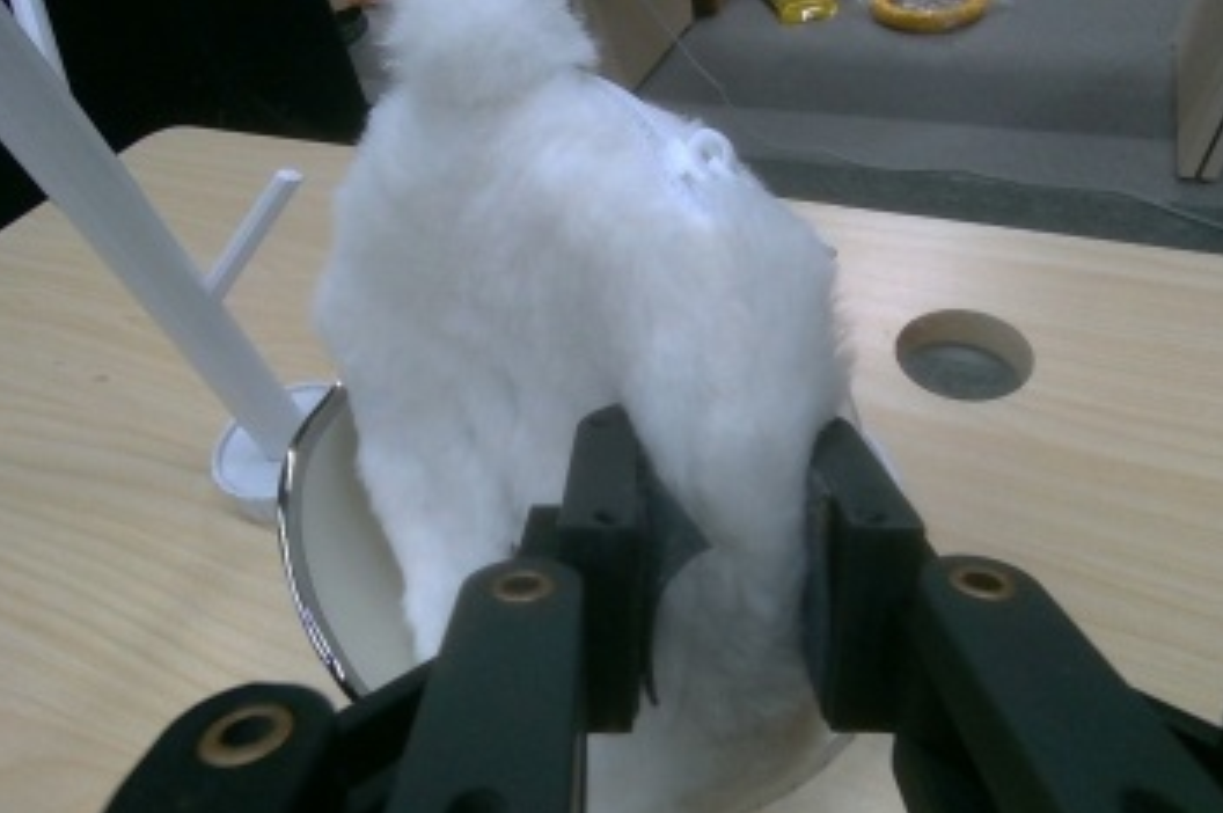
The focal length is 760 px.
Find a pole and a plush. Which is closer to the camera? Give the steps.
Pole: pixel (112, 220), depth ≈ 20.7 cm
Plush: pixel (581, 258), depth ≈ 9.1 cm
Compare the depths: 9.1 < 20.7
Closer: plush
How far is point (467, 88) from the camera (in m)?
0.10
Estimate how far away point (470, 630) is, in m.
0.06
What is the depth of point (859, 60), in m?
1.82
